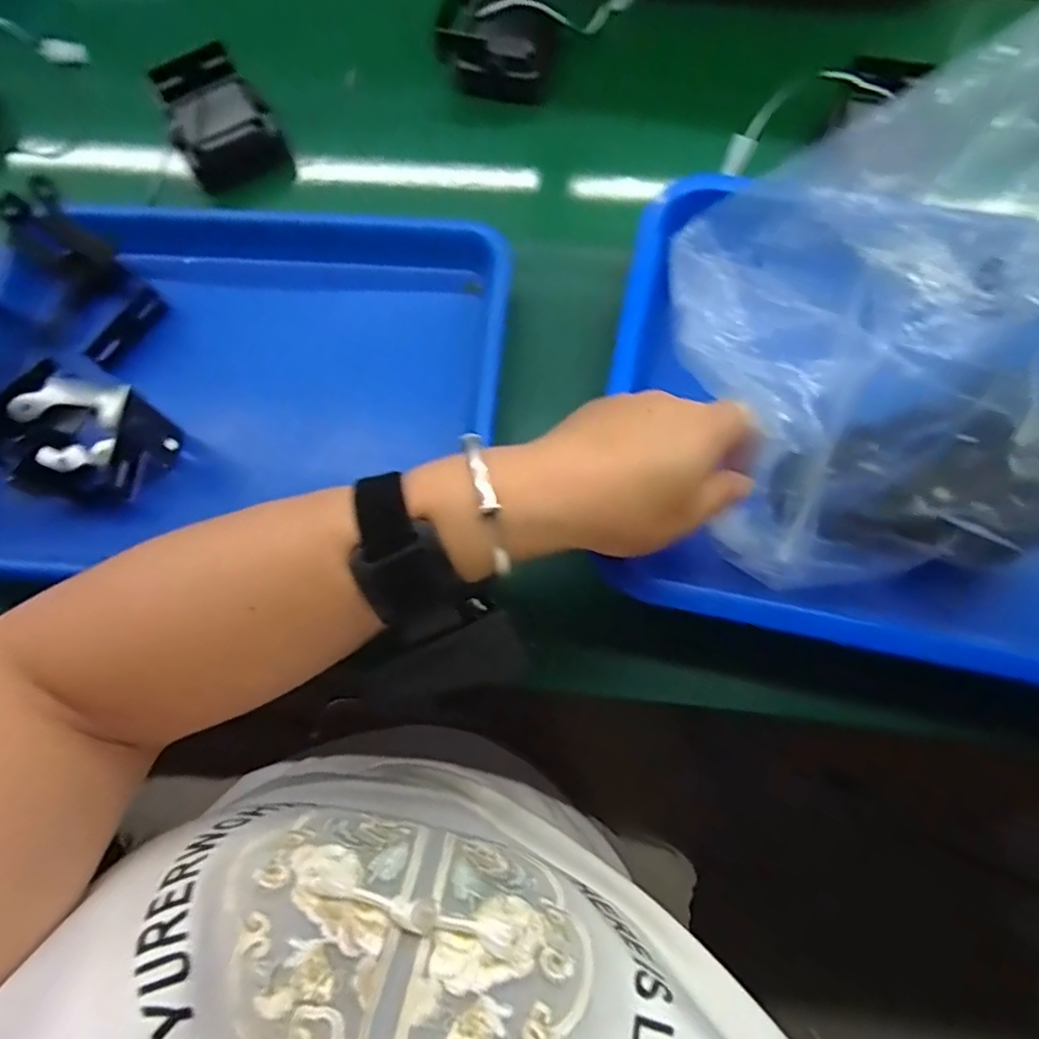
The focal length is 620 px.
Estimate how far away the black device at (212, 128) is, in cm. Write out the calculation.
Edges: (184, 54), (251, 184)
Real size: about 10.5 cm
Size in the image = sqrt((251 - 184)^2 + (184 - 54)^2) = 146 px
Distance = focal length * real size / size in the image = 620 * 10.5 / 146 = 44.6 cm
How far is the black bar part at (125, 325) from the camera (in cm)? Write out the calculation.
Edges: (158, 292), (97, 365)
Real size: about 5.9 cm
Size in the image = sqrt((158 - 97)^2 + (365 - 292)^2) = 95 px
Distance = focal length * real size / size in the image = 620 * 5.9 / 95 = 38.5 cm
